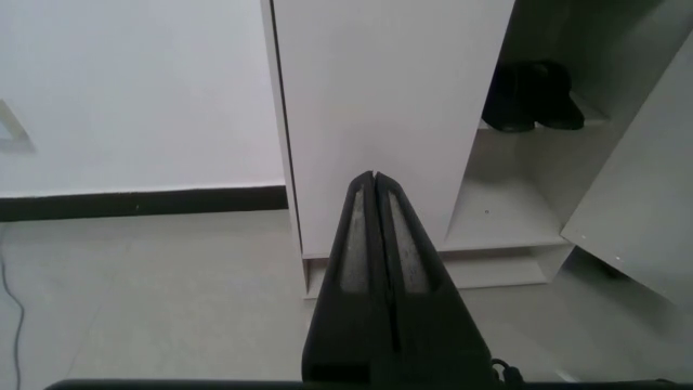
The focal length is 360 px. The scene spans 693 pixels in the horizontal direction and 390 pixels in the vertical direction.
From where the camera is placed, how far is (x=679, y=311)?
0.70 meters

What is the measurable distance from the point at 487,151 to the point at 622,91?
30.9cm

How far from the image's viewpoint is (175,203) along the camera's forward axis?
32.99 inches

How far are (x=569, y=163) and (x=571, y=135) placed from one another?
0.158 feet

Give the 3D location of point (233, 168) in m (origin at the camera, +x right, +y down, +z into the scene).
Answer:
(-0.247, -0.068, 0.796)

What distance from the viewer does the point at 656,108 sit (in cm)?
45.1

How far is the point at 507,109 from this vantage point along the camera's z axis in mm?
532

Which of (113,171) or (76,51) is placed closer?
(76,51)

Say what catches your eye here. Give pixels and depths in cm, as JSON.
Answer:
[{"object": "floor", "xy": [162, 293], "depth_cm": 71.3}]

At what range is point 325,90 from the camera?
390 mm

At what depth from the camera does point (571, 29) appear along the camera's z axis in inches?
24.22

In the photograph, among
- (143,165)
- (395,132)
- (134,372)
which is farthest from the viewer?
(143,165)

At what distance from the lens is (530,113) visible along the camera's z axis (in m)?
0.54

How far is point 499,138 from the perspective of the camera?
0.82 meters

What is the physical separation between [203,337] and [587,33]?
84.8 cm

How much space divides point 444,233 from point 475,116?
0.731ft

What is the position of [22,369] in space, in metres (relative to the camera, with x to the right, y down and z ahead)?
(-0.554, 0.295, 0.612)

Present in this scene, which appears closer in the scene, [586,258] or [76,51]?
[76,51]
